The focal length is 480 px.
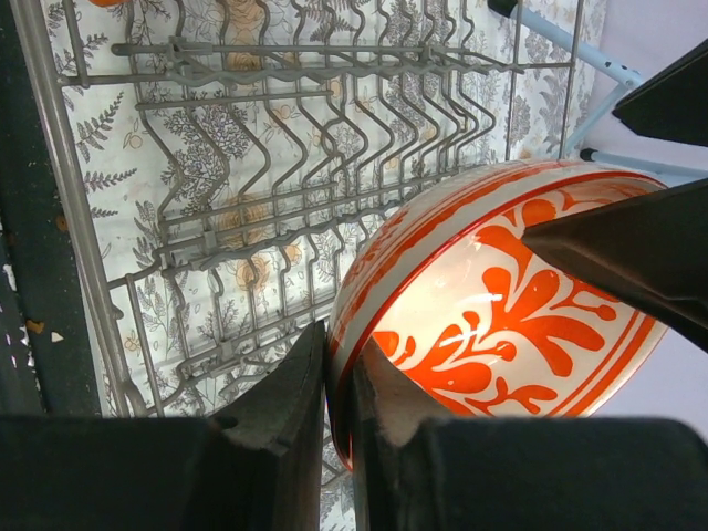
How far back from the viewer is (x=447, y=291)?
177mm

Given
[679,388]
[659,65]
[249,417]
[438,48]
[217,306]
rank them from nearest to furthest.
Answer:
[249,417]
[217,306]
[438,48]
[659,65]
[679,388]

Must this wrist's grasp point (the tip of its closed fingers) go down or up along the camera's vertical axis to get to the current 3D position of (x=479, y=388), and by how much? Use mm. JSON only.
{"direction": "down", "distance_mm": 27}

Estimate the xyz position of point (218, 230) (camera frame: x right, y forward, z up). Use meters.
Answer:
(-0.095, 0.331, 0.024)

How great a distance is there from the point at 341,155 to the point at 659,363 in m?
0.623

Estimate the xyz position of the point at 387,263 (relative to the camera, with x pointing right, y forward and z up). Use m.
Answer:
(0.008, 0.111, 0.000)

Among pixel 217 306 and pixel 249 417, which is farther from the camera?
pixel 217 306

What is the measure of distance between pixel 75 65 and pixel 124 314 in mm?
146

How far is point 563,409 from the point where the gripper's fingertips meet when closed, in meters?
0.092

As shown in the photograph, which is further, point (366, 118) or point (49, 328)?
point (366, 118)

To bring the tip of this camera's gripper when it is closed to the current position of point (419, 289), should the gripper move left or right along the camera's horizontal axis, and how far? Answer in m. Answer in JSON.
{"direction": "right", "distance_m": 0.028}

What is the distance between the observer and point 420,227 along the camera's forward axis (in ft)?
0.368

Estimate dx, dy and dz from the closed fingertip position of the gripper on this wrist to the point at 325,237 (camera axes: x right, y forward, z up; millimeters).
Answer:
(-19, 255, 44)

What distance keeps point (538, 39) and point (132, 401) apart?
57.1cm

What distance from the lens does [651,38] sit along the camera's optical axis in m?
0.652

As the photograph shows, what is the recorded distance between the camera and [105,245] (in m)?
0.280

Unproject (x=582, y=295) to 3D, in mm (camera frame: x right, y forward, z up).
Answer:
(81, 171, -11)

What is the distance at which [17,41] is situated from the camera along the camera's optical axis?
0.228 metres

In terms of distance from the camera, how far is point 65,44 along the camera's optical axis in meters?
0.243

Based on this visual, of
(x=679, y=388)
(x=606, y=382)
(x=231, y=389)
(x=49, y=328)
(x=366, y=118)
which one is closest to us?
(x=606, y=382)

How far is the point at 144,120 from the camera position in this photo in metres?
0.275

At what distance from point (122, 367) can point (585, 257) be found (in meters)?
0.287

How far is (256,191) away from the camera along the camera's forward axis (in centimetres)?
34.6

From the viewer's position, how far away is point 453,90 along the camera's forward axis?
476mm

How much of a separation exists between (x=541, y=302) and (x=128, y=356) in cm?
25.5

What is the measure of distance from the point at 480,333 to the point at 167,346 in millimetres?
226
